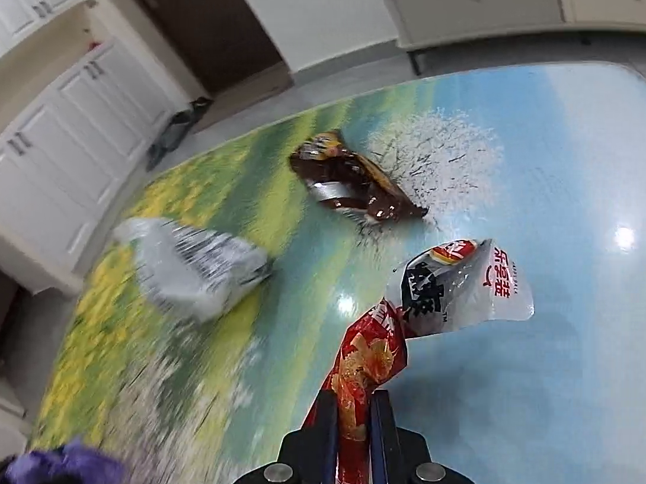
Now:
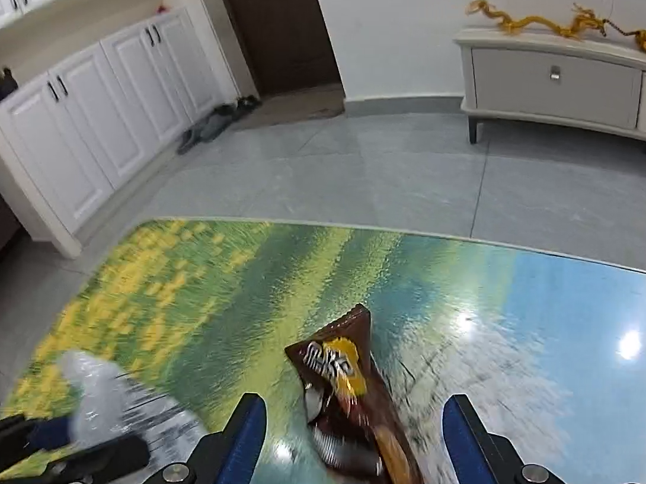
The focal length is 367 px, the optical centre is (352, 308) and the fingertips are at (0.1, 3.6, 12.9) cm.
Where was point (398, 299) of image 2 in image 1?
[360, 127]
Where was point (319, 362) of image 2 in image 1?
[311, 149]
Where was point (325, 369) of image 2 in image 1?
[316, 149]
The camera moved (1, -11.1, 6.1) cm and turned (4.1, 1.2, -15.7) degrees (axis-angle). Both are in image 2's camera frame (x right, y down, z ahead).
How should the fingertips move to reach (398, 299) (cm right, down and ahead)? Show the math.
Match in image 1: (360, 127)
Lens distortion: too large to triangulate
Depth ~ 20.8 cm
Right of the camera = (x - centre x) * depth / focal length = (398 - 352) * 20.8 / 367 = 2.6 cm
Down from the camera = (y - centre y) * depth / focal length = (299 - 308) * 20.8 / 367 = -0.5 cm
From the fingertips = (right, down, depth) - fingertips = (2.6, -0.5, 20.8) - (0.1, 3.6, 12.9) = (2.5, -4.1, 7.9) cm
Between the fingers? no
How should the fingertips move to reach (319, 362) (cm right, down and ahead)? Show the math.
Match in image 1: (311, 149)
Lens distortion: too large to triangulate
Depth ~ 15.7 cm
Right of the camera = (x - centre x) * depth / focal length = (319 - 352) * 15.7 / 367 = -1.4 cm
Down from the camera = (y - centre y) * depth / focal length = (362 - 308) * 15.7 / 367 = 2.3 cm
From the fingertips = (right, down, depth) - fingertips = (-1.4, 2.3, 15.7) - (0.1, 3.6, 12.9) = (-1.5, -1.3, 2.8) cm
Between the fingers? no
